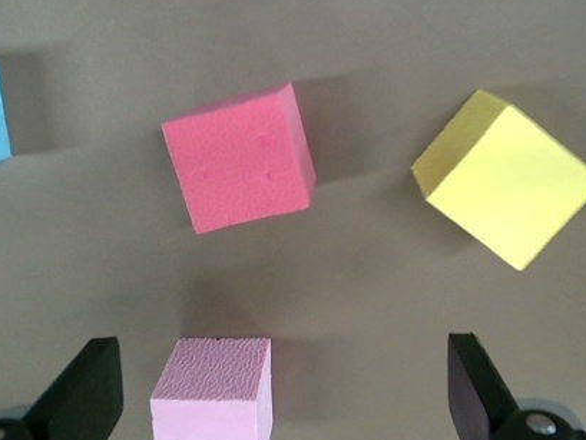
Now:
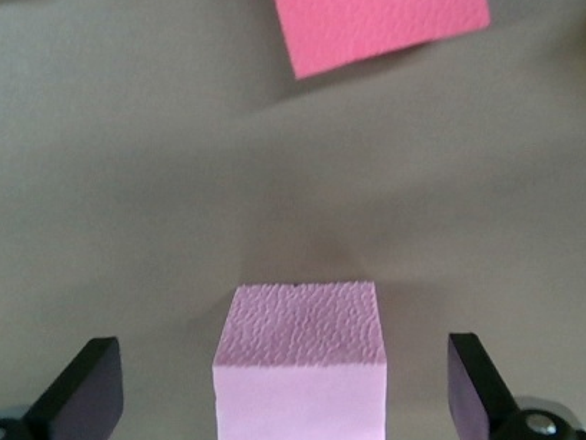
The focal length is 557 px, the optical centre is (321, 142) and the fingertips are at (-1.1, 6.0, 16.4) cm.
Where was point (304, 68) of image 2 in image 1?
[200, 229]
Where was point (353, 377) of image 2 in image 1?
[236, 409]
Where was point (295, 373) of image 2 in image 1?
[201, 405]
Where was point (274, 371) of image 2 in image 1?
[187, 403]
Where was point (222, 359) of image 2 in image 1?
[157, 393]
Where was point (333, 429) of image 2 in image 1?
out of view
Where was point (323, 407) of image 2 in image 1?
[219, 428]
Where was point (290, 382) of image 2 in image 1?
[198, 411]
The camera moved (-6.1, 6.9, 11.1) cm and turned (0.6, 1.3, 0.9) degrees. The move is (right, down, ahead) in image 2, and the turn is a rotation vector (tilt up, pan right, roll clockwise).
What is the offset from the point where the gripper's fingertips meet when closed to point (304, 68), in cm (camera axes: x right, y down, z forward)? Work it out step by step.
Same point in image 1: (200, 229)
Lens distortion: small
With the camera's turn undone = (200, 229) rotated by (-0.6, -1.3, -0.9) degrees = (188, 237)
Disparity in y = 237 - 68 = 169 px
Pixels from centre = 237 - 142 = 95 px
Depth = (focal length * move down - pixels from centre * move ahead) / disparity = (557 * 6.9 - 95 * 11.1) / 169 = (3843.3 - 1054.5) / 169 = 2788.8 / 169 = 16.5 cm
Right of the camera = (x - centre x) * depth / focal length = (304 - 321) * 16.5 / 557 = -0.5 cm
Down from the camera = (y - centre y) * depth / focal length = (68 - 142) * 16.5 / 557 = -2.2 cm
Offset = (right, down, depth) - fingertips = (-0.5, -2.2, 16.5) - (-1.1, 6.0, 16.4) = (0.6, -8.2, 0.1) cm
Between the fingers? no
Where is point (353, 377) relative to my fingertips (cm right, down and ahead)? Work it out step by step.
Same point in image 1: (236, 409)
Lens distortion: small
With the camera's turn undone = (236, 409) rotated by (-0.6, -1.3, -0.9) degrees = (227, 419)
Disparity in x = 227 - 353 = -126 px
Pixels from centre = 227 - 321 = -94 px
Depth = (focal length * move right - pixels from centre * move ahead) / disparity = (557 * (-6.1) - (-94) * 11.1) / (-126) = (-3397.7 - (-1043.4)) / (-126) = -2354.3 / (-126) = 18.7 cm
Right of the camera = (x - centre x) * depth / focal length = (353 - 321) * 18.7 / 557 = 1.1 cm
Down from the camera = (y - centre y) * depth / focal length = (377 - 142) * 18.7 / 557 = 7.9 cm
Offset = (right, down, depth) - fingertips = (1.1, 7.9, 18.7) - (-1.1, 6.0, 16.4) = (2.2, 1.9, 2.3) cm
Between the fingers? no
